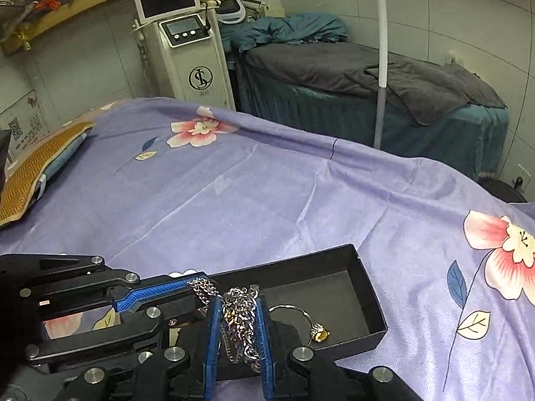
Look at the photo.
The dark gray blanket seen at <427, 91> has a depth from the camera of 49.3 cm.
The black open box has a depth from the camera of 25.5 cm.
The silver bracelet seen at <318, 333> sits 22.0 cm from the camera.
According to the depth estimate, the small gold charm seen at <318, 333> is 22.0 cm from the camera.
